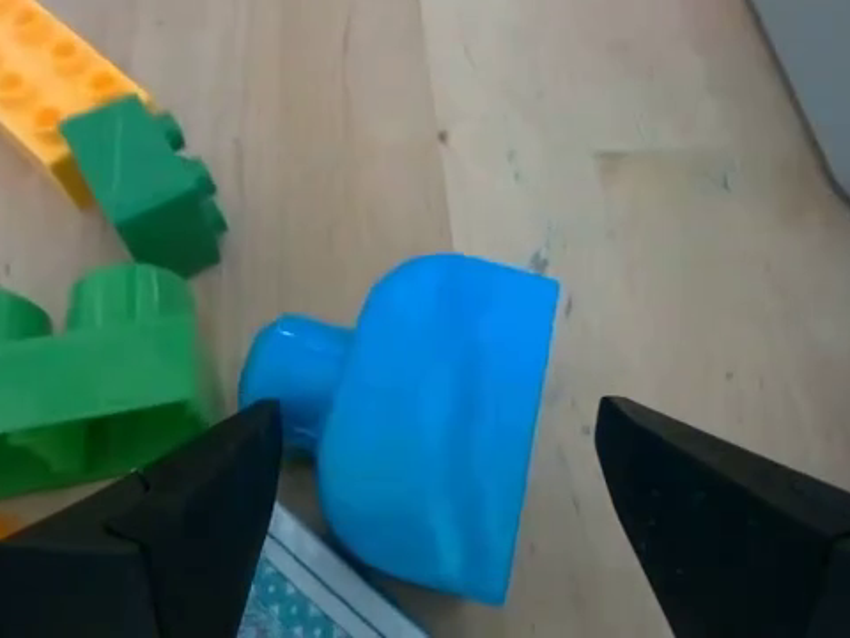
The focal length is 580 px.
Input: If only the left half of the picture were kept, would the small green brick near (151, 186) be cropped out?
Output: no
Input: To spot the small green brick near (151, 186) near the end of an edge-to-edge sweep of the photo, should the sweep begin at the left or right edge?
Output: right
